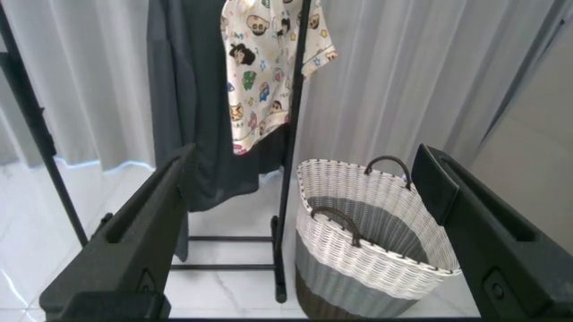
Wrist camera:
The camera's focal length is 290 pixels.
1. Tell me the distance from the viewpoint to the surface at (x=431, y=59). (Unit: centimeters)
138.0 centimeters
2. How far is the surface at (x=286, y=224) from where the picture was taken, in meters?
1.317 meters
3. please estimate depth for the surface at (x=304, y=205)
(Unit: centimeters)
78.1 centimeters
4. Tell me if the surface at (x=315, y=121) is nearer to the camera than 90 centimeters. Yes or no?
no
